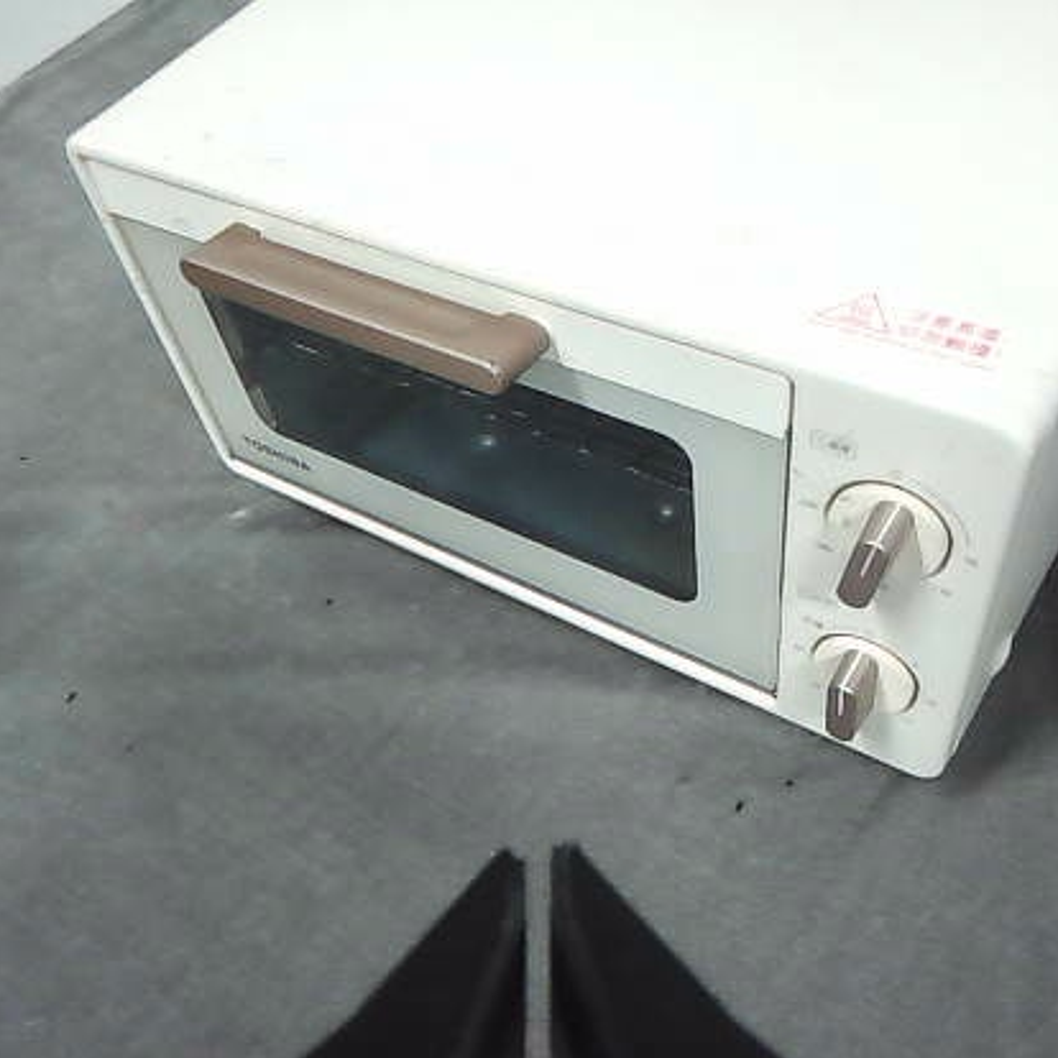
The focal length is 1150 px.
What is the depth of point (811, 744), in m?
0.468
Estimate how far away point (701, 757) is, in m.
0.471
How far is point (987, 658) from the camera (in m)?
0.391
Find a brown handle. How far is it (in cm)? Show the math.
Location: (456, 343)
Edges: (351, 342), (373, 277)
Span in pixels = sqrt((373 - 351)^2 + (342 - 277)^2) = 69 px
Physical span: about 2.3 cm
Depth = focal length * physical span / span in pixels = 1150 * 2.3 / 69 = 38.3 cm
